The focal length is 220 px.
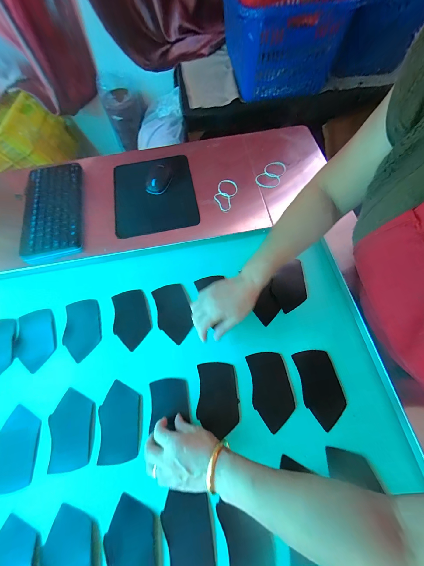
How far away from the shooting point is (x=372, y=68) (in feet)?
2.824

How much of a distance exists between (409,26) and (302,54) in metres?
0.370

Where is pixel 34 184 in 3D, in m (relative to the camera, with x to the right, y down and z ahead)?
(-0.472, -0.262, 0.587)

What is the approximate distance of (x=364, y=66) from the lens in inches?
33.55

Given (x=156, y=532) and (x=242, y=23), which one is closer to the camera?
(x=156, y=532)

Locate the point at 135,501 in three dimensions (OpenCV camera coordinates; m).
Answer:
(-0.127, 0.364, 0.368)

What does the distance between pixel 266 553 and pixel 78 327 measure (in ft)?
1.678

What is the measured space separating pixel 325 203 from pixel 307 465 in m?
0.432

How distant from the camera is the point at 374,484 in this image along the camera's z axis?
350 mm

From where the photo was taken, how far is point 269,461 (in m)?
0.376

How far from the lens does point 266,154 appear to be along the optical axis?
64.0cm

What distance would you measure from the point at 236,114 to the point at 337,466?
3.836 ft

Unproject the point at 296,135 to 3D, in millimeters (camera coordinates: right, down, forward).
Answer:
(243, -425, 638)

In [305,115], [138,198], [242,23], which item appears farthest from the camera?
[305,115]

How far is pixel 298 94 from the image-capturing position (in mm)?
896

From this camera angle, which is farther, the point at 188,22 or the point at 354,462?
the point at 188,22

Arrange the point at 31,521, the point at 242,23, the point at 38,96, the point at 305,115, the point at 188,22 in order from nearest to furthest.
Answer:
the point at 31,521
the point at 242,23
the point at 305,115
the point at 188,22
the point at 38,96

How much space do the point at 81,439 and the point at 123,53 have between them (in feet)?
4.902

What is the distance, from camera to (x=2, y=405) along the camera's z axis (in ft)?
1.406

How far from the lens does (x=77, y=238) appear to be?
52.8cm

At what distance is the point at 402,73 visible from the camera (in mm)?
204

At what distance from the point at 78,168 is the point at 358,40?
1034 millimetres

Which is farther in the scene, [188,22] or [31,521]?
[188,22]
